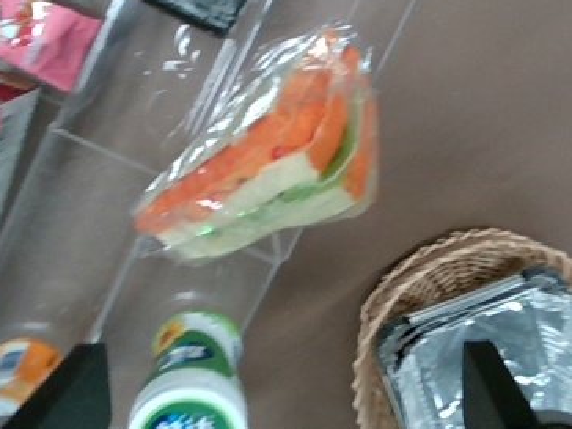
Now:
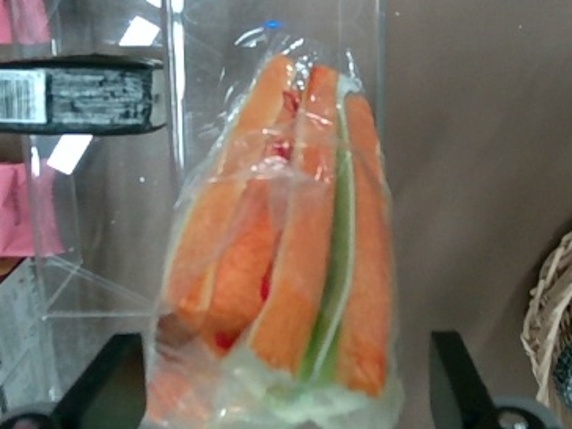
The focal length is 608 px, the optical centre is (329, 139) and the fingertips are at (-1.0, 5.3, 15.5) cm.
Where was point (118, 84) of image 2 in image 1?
out of view
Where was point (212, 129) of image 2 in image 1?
[265, 61]
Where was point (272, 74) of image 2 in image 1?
[327, 35]
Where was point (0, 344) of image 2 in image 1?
[6, 138]
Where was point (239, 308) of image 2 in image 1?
[303, 135]
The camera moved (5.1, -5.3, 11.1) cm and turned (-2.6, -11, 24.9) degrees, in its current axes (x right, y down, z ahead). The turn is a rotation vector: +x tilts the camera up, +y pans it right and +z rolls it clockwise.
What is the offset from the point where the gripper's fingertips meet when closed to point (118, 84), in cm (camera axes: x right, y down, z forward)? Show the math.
Same point in image 1: out of view, so can't triangulate
Estimated depth ≈ 22.3 cm
Right of the camera = (x − centre x) × depth / focal length = (118 − 329) × 22.3 / 608 = -7.7 cm
Down from the camera = (y − centre y) × depth / focal length = (84 − 139) × 22.3 / 608 = -2.0 cm
Offset = (right, down, depth) − fingertips = (-7.7, -2.0, 22.3) − (-1.0, 5.3, 15.5) = (-6.7, -7.3, 6.8) cm
Between the fingers? no
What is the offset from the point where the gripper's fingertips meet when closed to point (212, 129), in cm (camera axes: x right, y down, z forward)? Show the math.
Same point in image 1: (265, 61)
Lens distortion: small
Corrected for the turn = (265, 61) rotated by (2.6, 11, -24.9) degrees = (346, 43)
Parallax in x = 346 − 212 = 134 px
Pixels from centre = 346 − 329 = 17 px
Depth = (focal length × move right − pixels from centre × move ahead) / parallax = (608 × 5.1 − 17 × 11.1) / 134 = (3100.8 − 188.7) / 134 = 2912.1 / 134 = 21.7 cm
Right of the camera = (x − centre x) × depth / focal length = (212 − 329) × 21.7 / 608 = -4.2 cm
Down from the camera = (y − centre y) × depth / focal length = (129 − 139) × 21.7 / 608 = -0.4 cm
Offset = (right, down, depth) − fingertips = (-4.2, -0.4, 21.7) − (-1.0, 5.3, 15.5) = (-3.2, -5.7, 6.2) cm
Between the fingers? no
